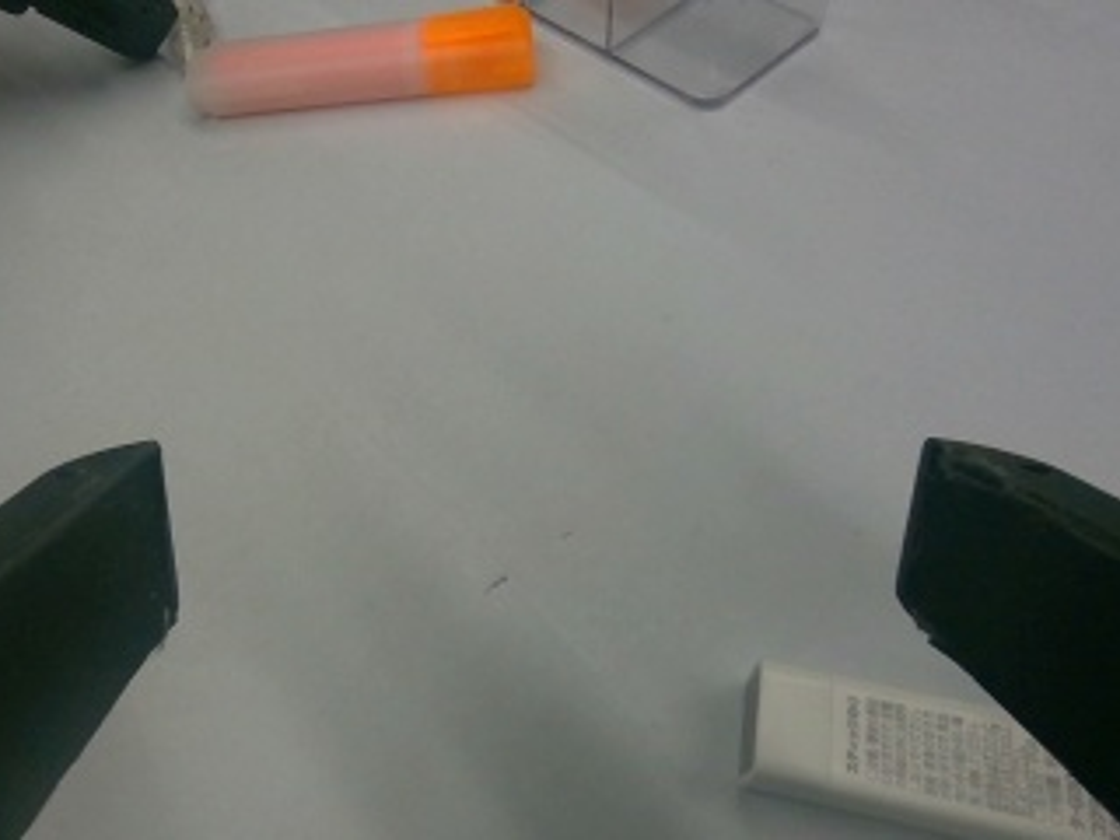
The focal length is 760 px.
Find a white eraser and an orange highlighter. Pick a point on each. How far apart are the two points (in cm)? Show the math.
White eraser: at (915, 747), depth ≈ 12.1 cm
Orange highlighter: at (362, 61), depth ≈ 24.4 cm
Offset across the image ≈ 19.8 cm
Depth offset = 24.4 - 12.1 = 12.3 cm
Straight-line distance = √(offset across the image² + depth offset²) = √(19.8² + 12.3²) = 23.3 cm
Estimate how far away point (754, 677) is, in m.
0.13
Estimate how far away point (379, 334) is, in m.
0.20
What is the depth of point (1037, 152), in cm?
21.0
